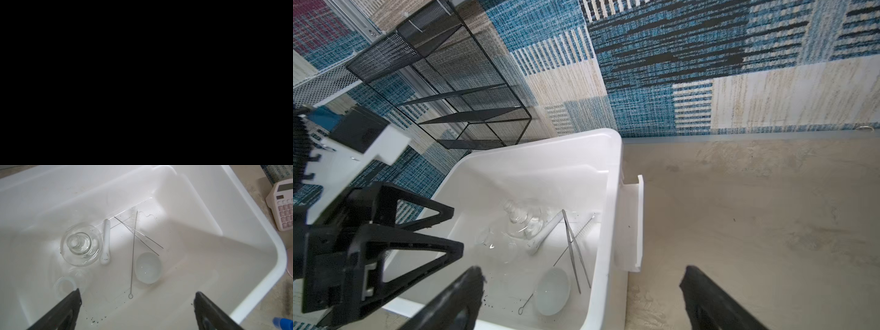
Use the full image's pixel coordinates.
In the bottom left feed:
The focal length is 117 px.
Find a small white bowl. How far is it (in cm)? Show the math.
Location: (148, 267)
Edges: (135, 265), (162, 270)
Span in the image = √((162 − 135)² + (270 − 265)²) = 27 px
Physical span ≈ 6.7 cm
Distance = focal length × physical span ÷ span in the image = 117 × 6.7 ÷ 27 = 29.0 cm
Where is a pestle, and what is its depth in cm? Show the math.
Location: (106, 241)
Edges: (104, 219), (104, 264)
Span in the image = 264 − 219 = 45 px
Physical span ≈ 10.0 cm
Distance = focal length × physical span ÷ span in the image = 117 × 10.0 ÷ 45 = 26.0 cm
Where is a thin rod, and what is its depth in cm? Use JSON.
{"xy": [133, 253], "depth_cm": 28.3}
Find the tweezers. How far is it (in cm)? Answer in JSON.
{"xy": [144, 235], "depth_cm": 29.6}
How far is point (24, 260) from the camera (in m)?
0.168
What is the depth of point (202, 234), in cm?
23.8
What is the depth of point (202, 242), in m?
0.244
